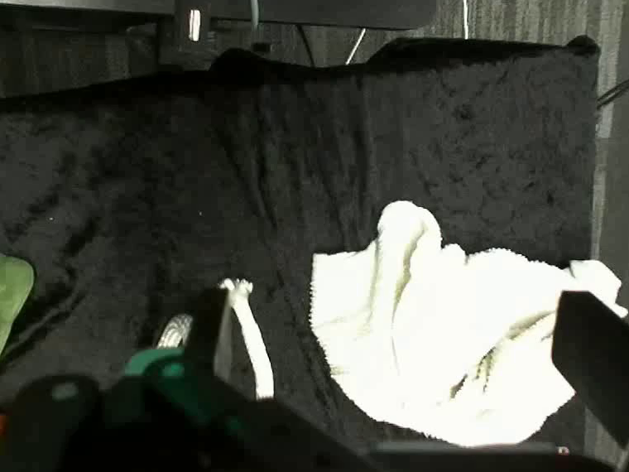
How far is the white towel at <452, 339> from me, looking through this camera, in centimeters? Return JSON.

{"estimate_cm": 49.1}

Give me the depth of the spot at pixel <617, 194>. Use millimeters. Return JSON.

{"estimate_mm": 1781}

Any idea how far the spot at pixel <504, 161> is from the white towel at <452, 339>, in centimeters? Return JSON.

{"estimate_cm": 15.7}

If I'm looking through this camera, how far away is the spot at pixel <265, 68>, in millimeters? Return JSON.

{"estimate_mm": 454}

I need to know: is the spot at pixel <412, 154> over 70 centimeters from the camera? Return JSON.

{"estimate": false}

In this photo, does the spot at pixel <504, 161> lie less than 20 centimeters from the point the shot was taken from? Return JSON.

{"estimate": false}

